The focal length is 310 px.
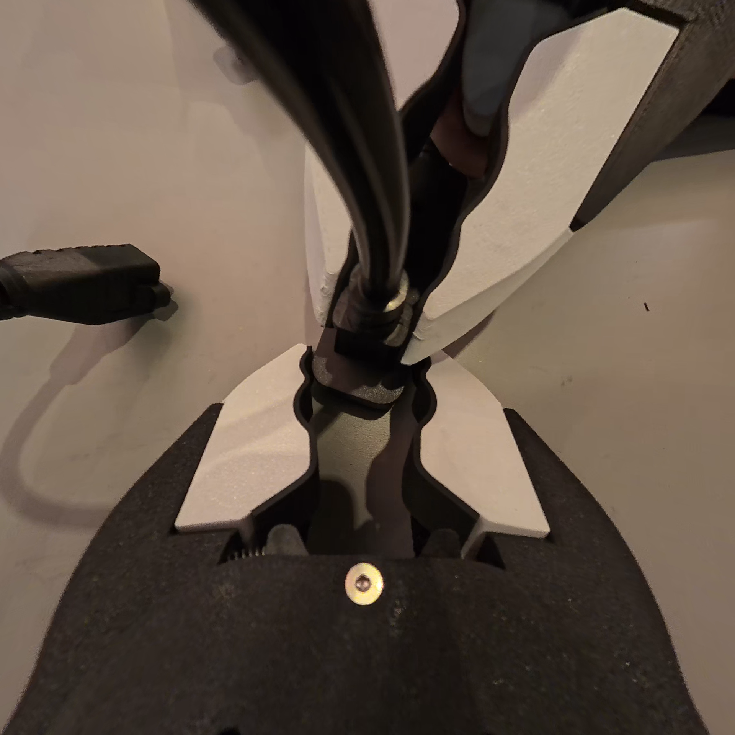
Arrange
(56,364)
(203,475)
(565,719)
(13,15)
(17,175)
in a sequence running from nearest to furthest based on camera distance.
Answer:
1. (565,719)
2. (203,475)
3. (56,364)
4. (17,175)
5. (13,15)

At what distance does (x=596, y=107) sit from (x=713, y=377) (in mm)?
152

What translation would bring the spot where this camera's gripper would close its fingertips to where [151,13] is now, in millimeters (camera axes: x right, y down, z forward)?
(-137, -218, 53)

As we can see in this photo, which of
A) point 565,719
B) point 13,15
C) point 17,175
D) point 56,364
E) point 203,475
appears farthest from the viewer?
point 13,15

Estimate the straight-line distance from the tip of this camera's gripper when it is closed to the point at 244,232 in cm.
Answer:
9.1

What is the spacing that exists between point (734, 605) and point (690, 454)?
59 mm

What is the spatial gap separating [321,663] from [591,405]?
0.498ft

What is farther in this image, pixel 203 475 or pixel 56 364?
pixel 56 364

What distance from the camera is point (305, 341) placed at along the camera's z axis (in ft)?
0.488

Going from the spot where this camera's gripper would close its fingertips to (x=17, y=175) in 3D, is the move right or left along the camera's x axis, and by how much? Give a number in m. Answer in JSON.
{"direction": "left", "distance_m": 0.189}

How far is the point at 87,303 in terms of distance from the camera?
0.394 feet

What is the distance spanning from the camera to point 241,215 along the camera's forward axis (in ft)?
0.539

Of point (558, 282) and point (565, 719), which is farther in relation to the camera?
point (558, 282)

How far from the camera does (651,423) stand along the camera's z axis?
142 millimetres

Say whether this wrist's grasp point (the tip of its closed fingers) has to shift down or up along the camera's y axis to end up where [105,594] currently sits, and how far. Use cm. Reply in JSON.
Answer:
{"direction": "down", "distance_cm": 4.6}

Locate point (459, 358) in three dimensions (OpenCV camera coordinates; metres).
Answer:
(0.044, -0.004, 0.148)

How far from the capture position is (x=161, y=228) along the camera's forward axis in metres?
0.162

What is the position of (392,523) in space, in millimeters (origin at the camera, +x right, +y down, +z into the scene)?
(11, 66, 131)

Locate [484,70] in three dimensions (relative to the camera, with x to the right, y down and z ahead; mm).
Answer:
(35, -88, 92)

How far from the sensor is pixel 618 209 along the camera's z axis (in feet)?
0.552

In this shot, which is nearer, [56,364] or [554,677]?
[554,677]

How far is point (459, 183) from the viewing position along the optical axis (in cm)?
16.9

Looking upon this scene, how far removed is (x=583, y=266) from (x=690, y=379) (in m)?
0.073

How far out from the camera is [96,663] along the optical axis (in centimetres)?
4.4

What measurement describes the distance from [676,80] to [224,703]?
13.4cm

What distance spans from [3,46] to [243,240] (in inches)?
8.15

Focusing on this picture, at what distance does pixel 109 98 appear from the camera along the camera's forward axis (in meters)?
0.181
